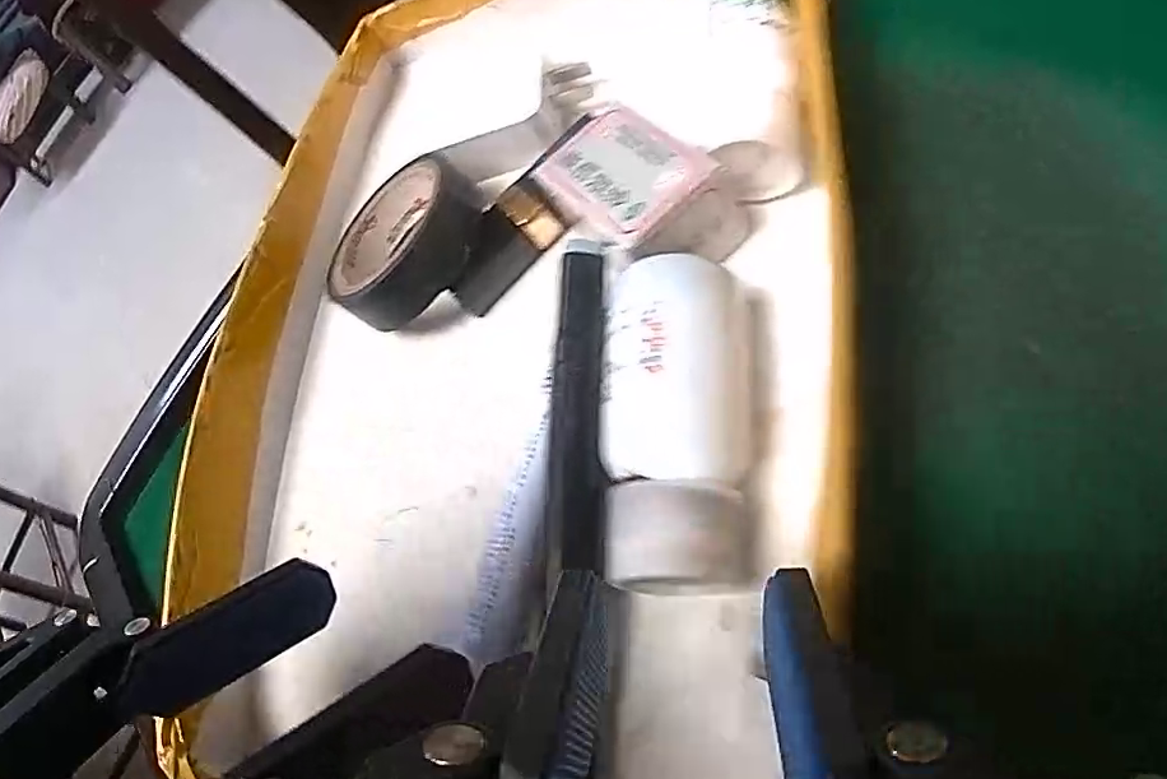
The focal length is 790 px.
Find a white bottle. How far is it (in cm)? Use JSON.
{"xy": [677, 370], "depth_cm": 17.3}
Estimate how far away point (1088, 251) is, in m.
0.187
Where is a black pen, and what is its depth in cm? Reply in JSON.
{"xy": [579, 411], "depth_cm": 18.7}
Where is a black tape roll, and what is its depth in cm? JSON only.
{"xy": [408, 250], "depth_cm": 21.2}
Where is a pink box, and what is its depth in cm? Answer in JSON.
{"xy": [619, 172], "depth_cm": 20.0}
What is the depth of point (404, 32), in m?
0.282
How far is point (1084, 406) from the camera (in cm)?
17.3
